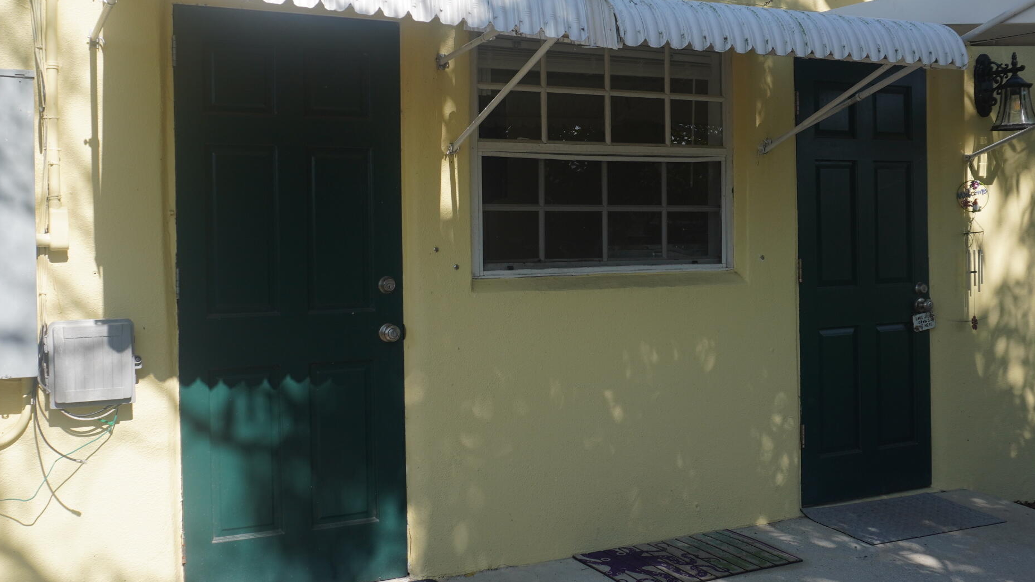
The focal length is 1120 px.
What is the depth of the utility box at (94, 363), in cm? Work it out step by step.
Edge pixels: (43, 362), (135, 362)
Real size ≈ 29.1 cm
Size in pixels = 135 - 43 = 92 px
Distance from the camera = focal length × real size / size in pixels = 1120 × 29.1 / 92 = 354.3 cm
